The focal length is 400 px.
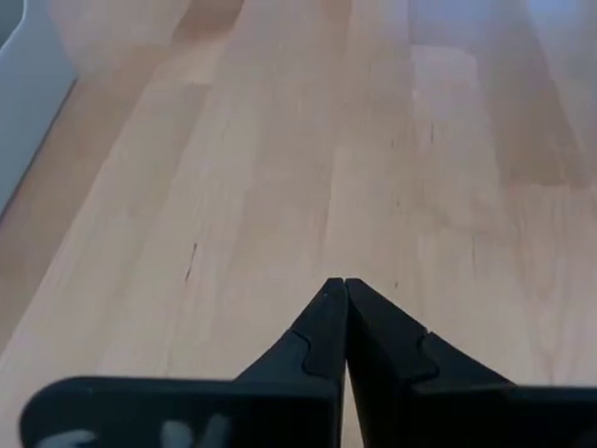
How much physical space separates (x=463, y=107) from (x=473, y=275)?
0.125 m

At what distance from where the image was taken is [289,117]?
0.860 ft

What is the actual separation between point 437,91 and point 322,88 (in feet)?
0.253

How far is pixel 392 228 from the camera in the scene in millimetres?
209

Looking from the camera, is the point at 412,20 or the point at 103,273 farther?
the point at 412,20

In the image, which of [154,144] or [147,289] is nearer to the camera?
[147,289]

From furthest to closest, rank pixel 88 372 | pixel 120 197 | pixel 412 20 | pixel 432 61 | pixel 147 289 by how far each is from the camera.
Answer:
pixel 412 20
pixel 432 61
pixel 120 197
pixel 147 289
pixel 88 372

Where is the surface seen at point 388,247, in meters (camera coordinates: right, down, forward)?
(0.045, 0.012, 0.202)

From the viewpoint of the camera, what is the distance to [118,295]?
0.627 feet

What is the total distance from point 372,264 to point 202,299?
0.083 meters

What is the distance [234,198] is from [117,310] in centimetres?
8.2

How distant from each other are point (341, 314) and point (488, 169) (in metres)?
0.184

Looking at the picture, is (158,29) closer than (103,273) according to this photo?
No

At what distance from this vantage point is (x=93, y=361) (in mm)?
173

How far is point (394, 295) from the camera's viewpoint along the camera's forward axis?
0.187 m

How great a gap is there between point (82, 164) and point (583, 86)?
1.079 feet

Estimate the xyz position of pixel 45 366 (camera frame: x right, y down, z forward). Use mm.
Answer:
(-110, 62, 172)

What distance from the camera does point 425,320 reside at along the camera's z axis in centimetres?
17.9

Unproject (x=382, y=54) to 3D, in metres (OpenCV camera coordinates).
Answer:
(0.062, -0.126, 0.300)

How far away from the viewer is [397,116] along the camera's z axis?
259 millimetres

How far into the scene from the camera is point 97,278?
197mm

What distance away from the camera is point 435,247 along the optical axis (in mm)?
202

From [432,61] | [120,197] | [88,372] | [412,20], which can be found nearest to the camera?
[88,372]
